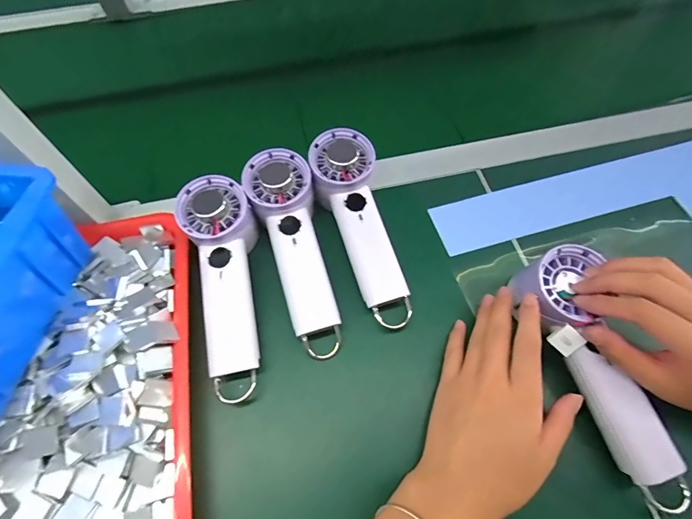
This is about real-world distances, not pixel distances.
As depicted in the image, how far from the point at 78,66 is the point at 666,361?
2.895 feet

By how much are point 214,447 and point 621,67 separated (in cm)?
87.9

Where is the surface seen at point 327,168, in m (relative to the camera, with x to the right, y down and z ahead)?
(-0.018, -0.088, 0.359)

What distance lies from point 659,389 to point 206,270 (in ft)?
1.191

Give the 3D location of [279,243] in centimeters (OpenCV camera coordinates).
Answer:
(-6.1, -1.4, 34.4)

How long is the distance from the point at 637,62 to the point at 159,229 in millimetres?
849

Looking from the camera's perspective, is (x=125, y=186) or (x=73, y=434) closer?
(x=73, y=434)

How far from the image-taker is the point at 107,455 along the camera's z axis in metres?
0.275

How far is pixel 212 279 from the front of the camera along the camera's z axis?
32.7cm

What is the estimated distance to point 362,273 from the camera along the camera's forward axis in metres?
0.342

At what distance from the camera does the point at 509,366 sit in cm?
26.6

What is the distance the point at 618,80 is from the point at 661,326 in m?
0.713

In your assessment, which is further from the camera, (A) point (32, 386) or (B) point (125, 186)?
(B) point (125, 186)

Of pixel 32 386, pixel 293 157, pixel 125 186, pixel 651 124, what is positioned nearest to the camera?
pixel 32 386

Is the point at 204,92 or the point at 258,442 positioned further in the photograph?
the point at 204,92

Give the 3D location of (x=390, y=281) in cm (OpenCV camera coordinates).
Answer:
(4.0, 2.0, 33.7)

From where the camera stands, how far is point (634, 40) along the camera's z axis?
0.610 metres

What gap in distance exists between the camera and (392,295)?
33.2cm

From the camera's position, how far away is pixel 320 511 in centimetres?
28.1

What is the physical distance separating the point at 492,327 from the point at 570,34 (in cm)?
52.9

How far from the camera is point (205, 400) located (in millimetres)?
298

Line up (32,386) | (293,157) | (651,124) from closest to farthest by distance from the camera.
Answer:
1. (32,386)
2. (293,157)
3. (651,124)

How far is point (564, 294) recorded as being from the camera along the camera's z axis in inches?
11.82
